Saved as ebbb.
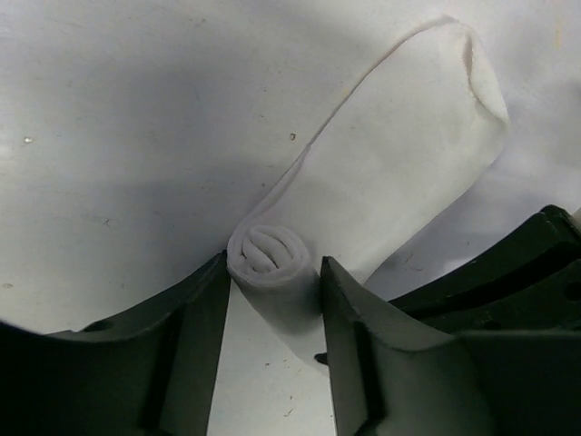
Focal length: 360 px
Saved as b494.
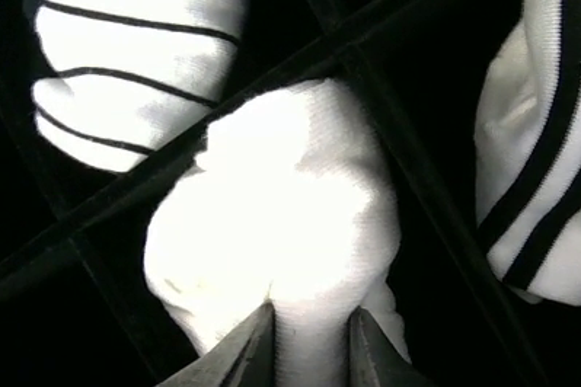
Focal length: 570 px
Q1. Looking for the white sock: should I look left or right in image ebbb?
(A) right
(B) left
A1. A

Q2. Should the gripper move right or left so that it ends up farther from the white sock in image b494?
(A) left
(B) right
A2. B

